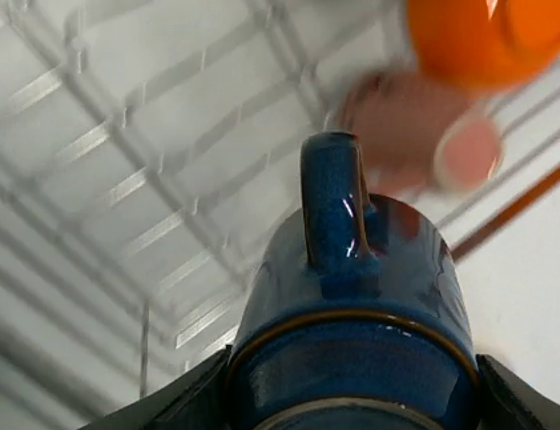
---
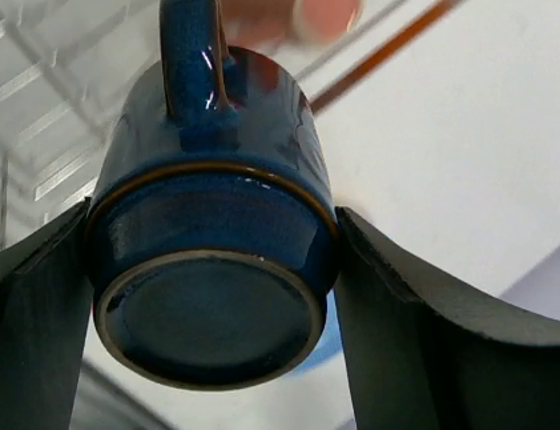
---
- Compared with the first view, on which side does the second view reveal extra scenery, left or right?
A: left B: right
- B
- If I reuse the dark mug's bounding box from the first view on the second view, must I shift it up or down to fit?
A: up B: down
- A
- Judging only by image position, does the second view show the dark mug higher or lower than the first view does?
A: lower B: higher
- B
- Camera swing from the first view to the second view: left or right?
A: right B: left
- A
